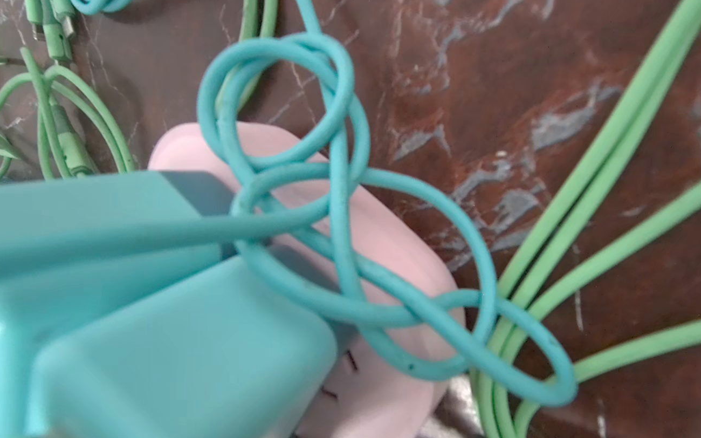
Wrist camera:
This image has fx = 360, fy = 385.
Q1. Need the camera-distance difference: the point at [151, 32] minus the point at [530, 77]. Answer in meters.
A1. 0.077m

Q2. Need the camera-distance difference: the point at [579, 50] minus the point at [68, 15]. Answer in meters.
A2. -0.111m

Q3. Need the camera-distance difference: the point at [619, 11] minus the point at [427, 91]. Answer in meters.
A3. -0.025m

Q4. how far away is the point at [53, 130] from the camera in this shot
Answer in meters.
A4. 0.185m

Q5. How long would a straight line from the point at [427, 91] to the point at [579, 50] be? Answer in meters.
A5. 0.034m

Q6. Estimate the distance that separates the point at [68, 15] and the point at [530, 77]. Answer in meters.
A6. 0.207m

